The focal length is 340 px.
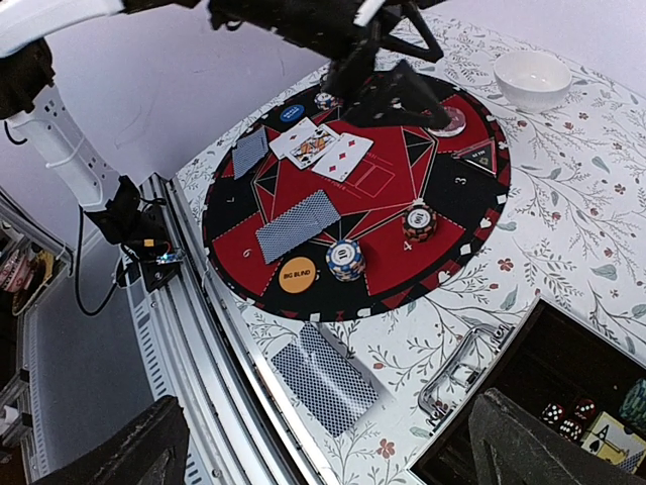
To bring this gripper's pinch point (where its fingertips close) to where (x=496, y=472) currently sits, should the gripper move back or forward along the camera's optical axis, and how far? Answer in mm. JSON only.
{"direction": "back", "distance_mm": 17}

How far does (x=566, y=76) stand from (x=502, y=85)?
4.12 inches

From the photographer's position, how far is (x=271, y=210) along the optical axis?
0.497 m

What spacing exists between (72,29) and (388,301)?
2.272 feet

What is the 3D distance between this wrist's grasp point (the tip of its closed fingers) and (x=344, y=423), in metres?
0.239

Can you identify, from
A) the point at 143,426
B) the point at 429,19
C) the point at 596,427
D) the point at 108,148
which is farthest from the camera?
the point at 429,19

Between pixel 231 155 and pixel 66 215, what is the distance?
422 millimetres

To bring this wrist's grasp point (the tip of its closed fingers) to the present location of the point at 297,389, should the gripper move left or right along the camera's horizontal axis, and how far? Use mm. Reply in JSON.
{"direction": "left", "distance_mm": 29}

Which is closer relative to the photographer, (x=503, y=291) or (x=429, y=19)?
(x=503, y=291)

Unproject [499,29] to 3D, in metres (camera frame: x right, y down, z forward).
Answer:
(0.361, -0.435, 0.558)

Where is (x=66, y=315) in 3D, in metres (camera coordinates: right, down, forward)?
(-0.541, 0.157, 0.569)

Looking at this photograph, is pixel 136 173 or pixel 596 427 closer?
pixel 596 427

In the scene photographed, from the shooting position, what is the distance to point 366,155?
0.490 m

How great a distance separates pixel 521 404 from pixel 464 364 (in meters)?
0.070

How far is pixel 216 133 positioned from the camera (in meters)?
0.723

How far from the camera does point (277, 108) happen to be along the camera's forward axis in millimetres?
643

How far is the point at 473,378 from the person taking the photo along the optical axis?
28.8 cm

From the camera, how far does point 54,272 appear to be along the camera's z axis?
66.1 cm

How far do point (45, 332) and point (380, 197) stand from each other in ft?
2.452

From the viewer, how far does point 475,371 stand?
0.294 metres

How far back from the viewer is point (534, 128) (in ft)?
1.355

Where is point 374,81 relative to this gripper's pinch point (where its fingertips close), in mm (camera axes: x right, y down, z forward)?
(34, -164, 129)

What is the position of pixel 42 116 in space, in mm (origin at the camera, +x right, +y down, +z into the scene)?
(-328, -144, 289)

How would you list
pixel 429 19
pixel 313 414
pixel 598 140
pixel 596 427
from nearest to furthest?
1. pixel 596 427
2. pixel 313 414
3. pixel 598 140
4. pixel 429 19

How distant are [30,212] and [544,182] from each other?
947mm

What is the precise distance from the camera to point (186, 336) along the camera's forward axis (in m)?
0.435

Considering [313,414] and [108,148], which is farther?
[108,148]
